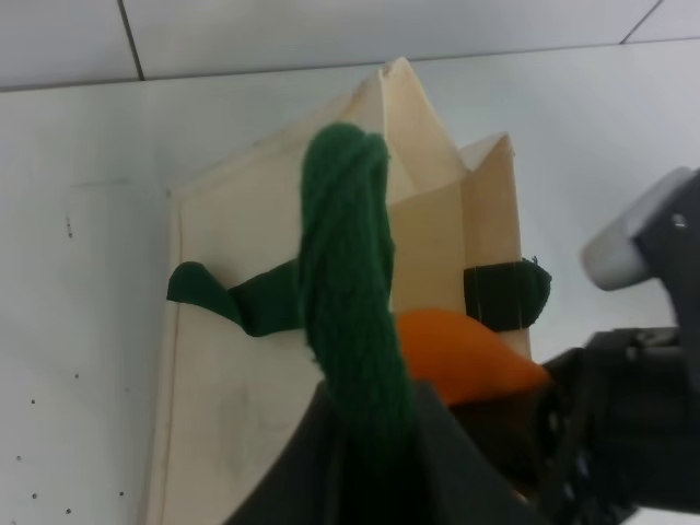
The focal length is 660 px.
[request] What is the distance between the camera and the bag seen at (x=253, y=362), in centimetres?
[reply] 45.1cm
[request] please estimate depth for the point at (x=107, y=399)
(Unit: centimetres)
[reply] 44.8cm
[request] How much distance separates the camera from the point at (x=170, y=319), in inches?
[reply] 18.1in
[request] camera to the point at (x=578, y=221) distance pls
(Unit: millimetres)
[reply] 529mm
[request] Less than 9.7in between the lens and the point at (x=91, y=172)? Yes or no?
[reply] no
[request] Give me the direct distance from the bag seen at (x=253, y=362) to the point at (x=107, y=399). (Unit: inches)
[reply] 3.9in
